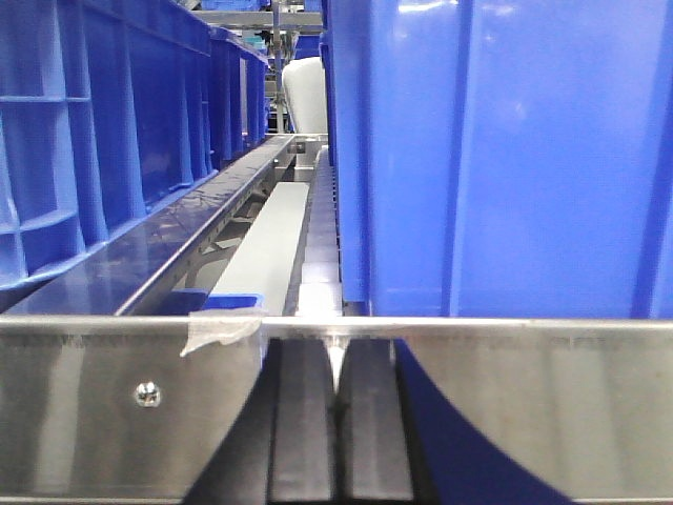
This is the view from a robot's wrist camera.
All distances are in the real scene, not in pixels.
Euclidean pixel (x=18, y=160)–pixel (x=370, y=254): 6.3 inches
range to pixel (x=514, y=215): 7.9 inches
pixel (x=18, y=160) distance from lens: 9.2 inches
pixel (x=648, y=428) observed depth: 7.8 inches
